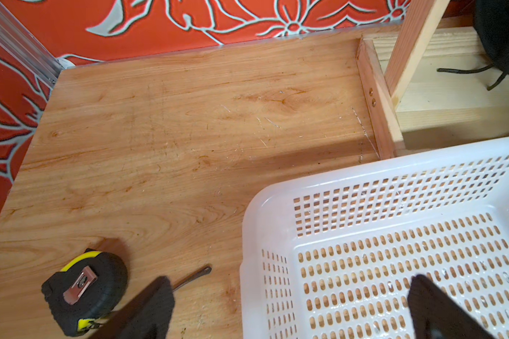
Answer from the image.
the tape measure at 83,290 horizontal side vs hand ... left
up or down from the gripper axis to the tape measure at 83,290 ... down
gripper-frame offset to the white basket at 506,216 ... right: 27.3cm, down: 12.0cm, forward: 17.5cm
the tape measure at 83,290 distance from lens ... 26.3cm
